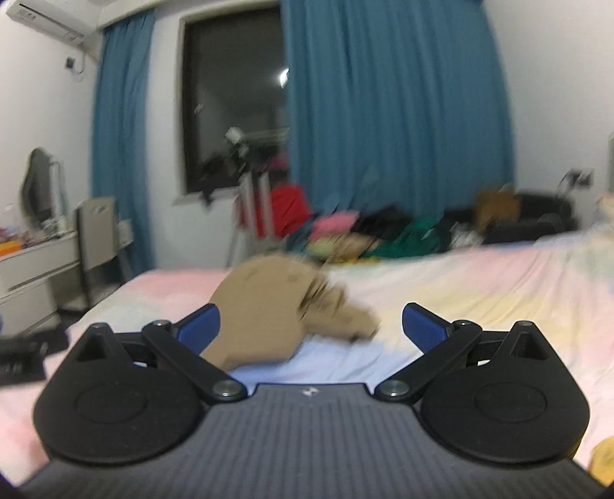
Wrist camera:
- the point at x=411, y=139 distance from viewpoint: 1.60 m
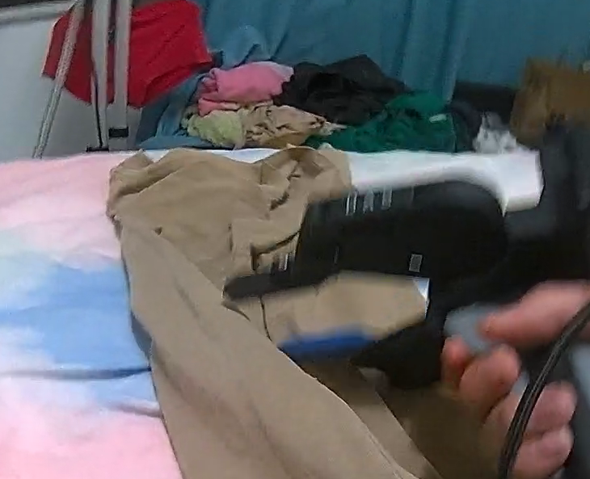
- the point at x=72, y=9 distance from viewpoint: 1.36 m
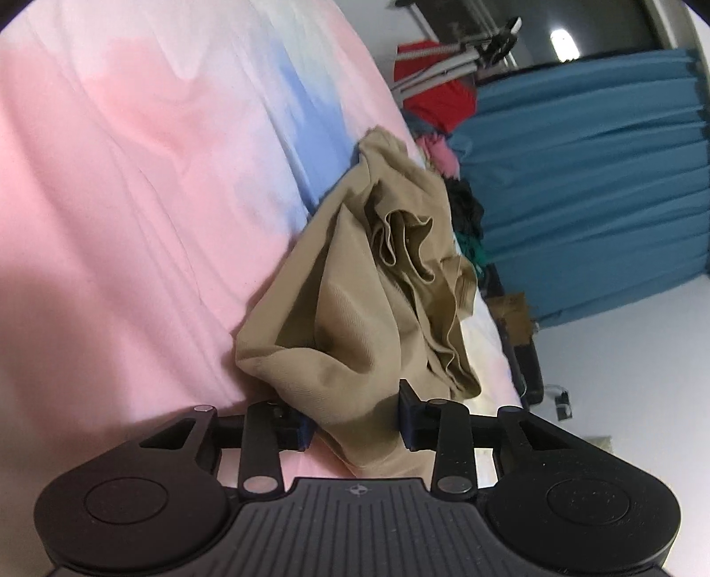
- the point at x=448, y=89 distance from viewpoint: 1.02 m
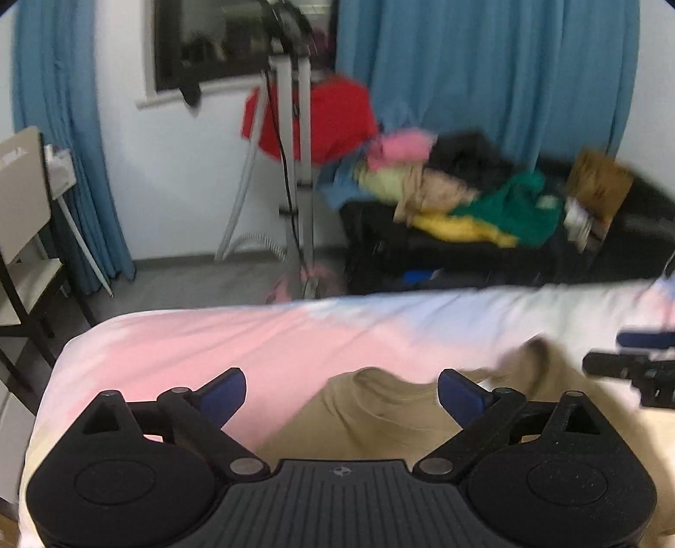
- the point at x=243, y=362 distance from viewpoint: 0.30 m
